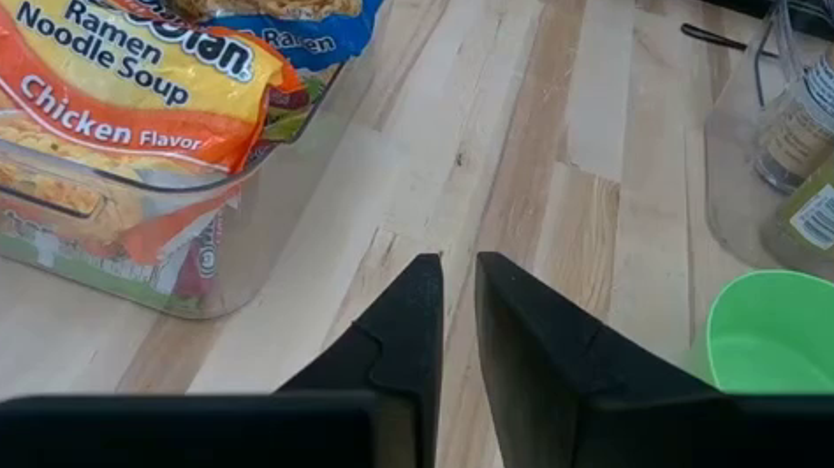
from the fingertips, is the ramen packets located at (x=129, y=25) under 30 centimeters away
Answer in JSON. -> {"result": true}
